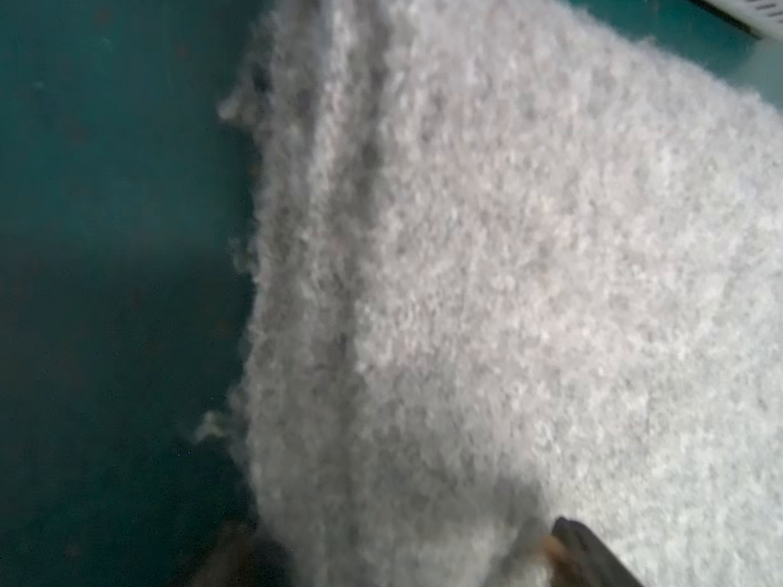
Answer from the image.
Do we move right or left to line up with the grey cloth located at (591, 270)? right
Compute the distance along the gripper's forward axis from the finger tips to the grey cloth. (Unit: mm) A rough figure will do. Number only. 23
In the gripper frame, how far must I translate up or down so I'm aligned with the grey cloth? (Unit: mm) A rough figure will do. up by 53
